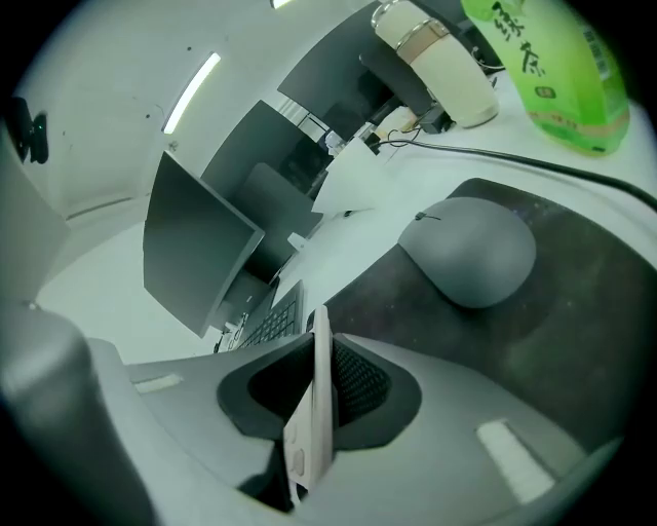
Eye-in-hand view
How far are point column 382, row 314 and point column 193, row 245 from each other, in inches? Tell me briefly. It's about 15.6 inches.
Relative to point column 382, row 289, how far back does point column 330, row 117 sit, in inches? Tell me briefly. by 12.1 inches
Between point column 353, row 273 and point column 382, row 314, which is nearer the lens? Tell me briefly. point column 382, row 314
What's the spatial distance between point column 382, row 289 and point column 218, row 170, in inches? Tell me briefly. approx 25.1 inches
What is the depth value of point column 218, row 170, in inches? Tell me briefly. It's about 17.1 inches away.
